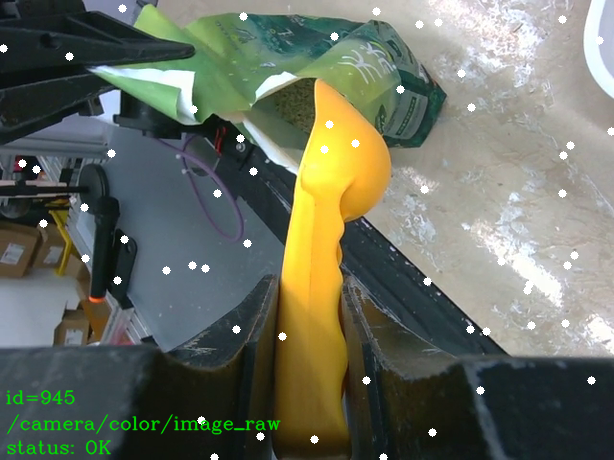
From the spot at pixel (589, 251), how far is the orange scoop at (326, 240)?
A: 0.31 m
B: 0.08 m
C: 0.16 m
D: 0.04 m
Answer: A
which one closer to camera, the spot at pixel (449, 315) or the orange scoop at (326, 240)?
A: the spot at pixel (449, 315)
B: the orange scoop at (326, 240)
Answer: B
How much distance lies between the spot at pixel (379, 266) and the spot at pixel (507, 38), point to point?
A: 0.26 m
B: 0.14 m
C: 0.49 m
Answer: A
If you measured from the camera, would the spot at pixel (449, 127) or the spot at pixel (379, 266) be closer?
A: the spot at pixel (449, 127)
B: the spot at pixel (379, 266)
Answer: A
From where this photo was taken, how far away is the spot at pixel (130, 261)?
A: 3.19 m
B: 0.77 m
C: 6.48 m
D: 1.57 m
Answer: B
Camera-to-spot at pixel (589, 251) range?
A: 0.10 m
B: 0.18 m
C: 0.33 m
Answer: C
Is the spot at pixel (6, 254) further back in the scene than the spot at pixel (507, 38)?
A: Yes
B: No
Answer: A
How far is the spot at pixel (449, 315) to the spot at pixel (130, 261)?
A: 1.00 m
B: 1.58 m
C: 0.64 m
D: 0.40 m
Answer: C
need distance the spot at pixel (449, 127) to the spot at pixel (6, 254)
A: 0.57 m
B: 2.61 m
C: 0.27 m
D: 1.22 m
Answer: B
